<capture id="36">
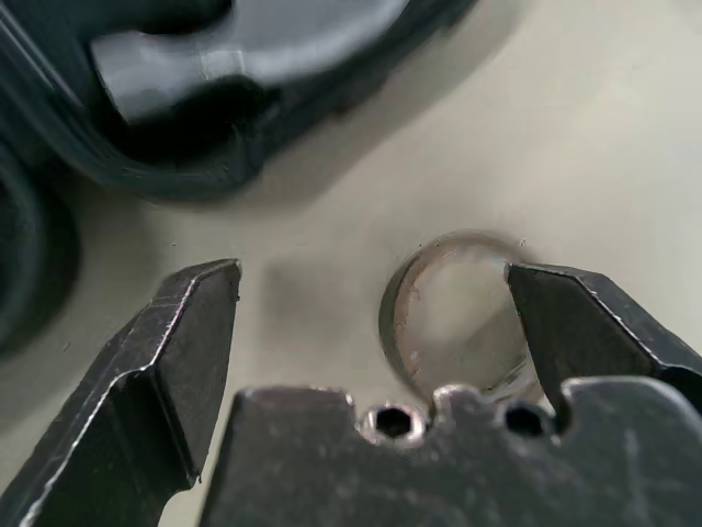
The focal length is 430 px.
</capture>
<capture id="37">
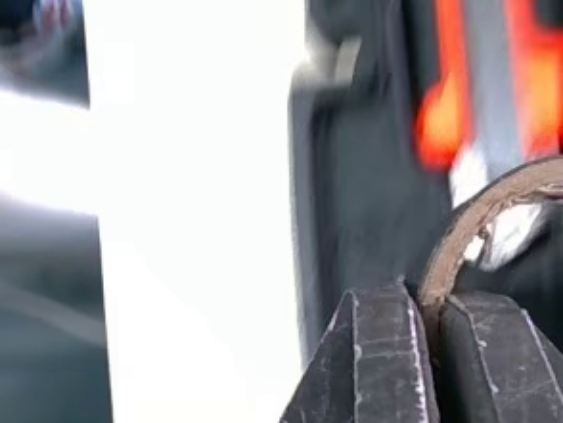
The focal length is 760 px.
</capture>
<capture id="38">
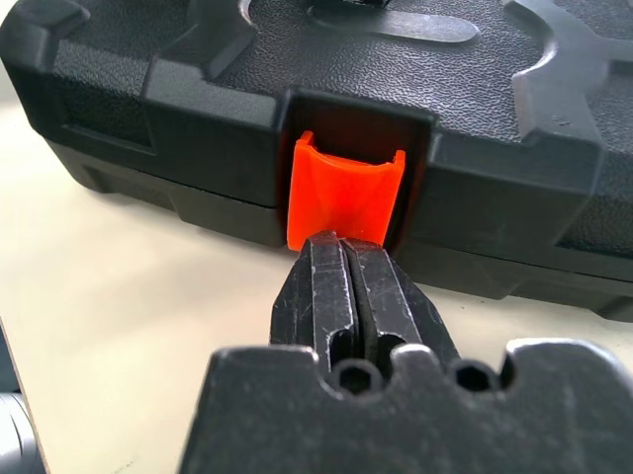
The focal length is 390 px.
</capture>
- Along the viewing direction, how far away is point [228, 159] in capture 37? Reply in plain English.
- Measured from the camera, point [228, 159] in capture 37 is 16.9cm away.
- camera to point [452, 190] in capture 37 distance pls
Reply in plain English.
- The range from the camera to point [452, 190] in capture 37 is 13.7cm.
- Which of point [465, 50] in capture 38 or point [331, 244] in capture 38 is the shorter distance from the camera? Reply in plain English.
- Between point [465, 50] in capture 38 and point [331, 244] in capture 38, the one closer to the camera is point [331, 244] in capture 38.
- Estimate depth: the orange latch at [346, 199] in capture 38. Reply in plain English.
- The camera sees the orange latch at [346, 199] in capture 38 at a depth of 9.9cm.
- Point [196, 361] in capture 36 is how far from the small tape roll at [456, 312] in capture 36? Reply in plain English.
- The vector from the small tape roll at [456, 312] in capture 36 to point [196, 361] in capture 36 has a length of 7.9cm.
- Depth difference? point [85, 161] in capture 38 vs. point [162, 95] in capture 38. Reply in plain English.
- The front-to-back separation from point [162, 95] in capture 38 back to point [85, 161] in capture 38 is 2.6cm.
